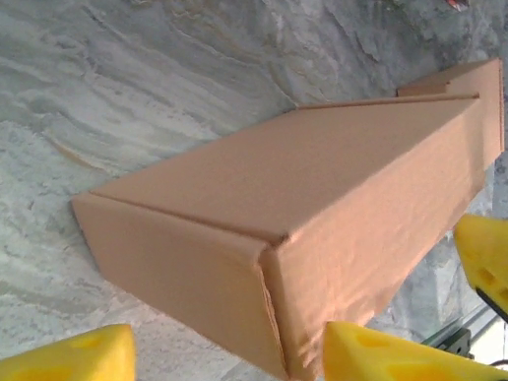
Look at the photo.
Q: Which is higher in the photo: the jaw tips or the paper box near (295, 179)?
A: the paper box near (295, 179)
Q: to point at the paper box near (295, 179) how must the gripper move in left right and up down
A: right: 0.9 inches; up: 1.0 inches
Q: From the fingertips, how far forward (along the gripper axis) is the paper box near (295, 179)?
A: 1.8 inches
